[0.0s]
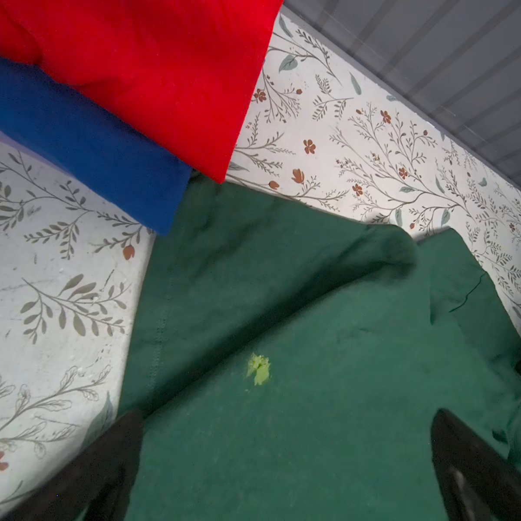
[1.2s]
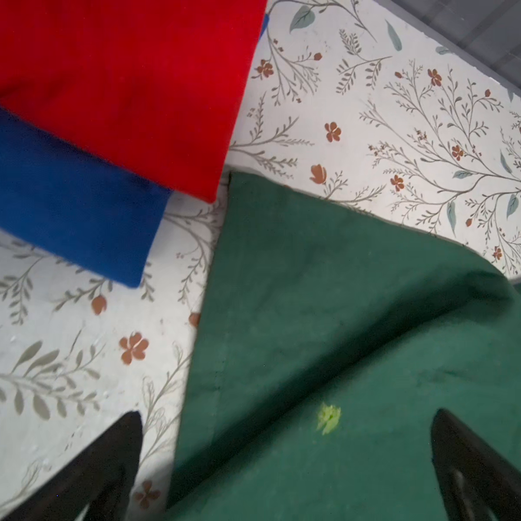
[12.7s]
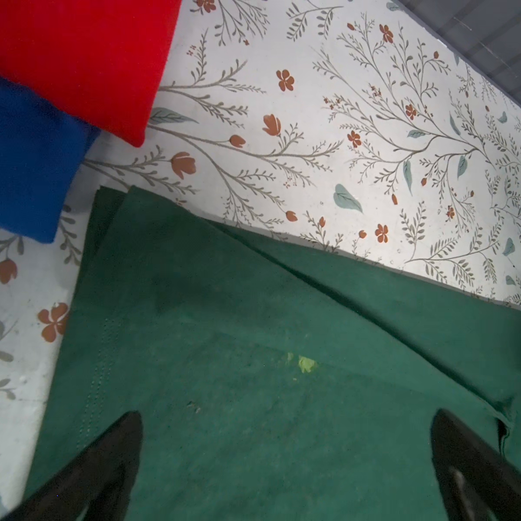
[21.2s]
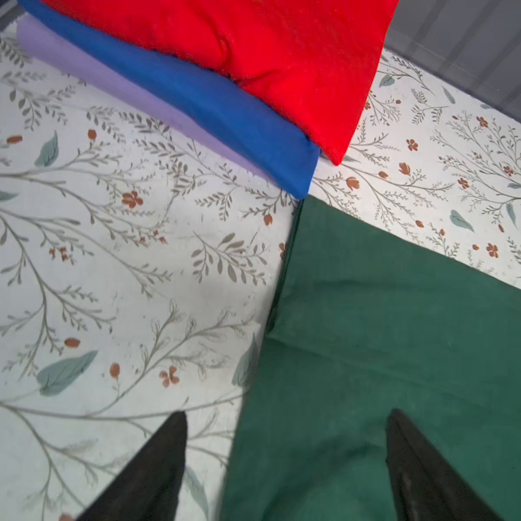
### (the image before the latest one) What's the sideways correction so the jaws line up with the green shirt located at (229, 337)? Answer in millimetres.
left 33

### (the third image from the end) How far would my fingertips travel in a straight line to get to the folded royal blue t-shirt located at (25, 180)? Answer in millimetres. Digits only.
147

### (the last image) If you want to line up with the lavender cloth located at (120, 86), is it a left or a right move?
left

